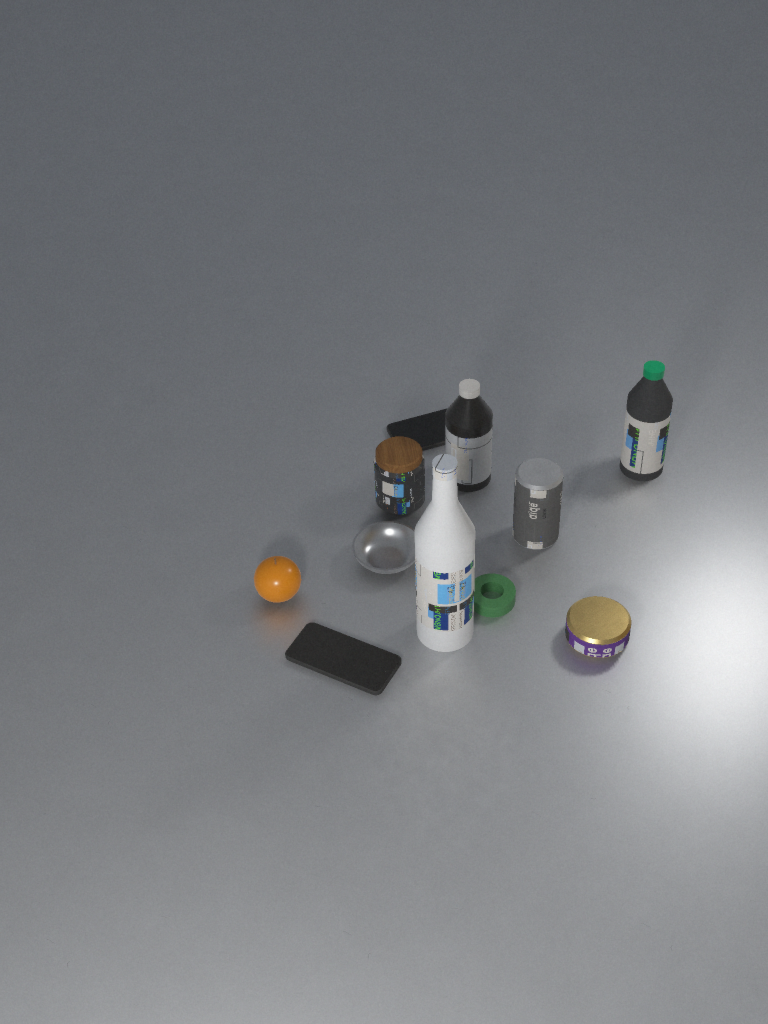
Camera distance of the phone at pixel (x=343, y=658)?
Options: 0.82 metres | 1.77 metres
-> 1.77 metres
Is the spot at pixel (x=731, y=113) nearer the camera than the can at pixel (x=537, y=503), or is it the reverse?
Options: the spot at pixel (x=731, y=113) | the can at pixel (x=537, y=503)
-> the can at pixel (x=537, y=503)
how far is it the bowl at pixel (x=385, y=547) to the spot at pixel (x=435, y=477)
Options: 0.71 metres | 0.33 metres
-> 0.33 metres
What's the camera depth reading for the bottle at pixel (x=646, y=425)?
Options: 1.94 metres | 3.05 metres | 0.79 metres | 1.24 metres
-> 1.94 metres
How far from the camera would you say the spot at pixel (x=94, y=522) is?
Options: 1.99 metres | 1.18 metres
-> 1.99 metres
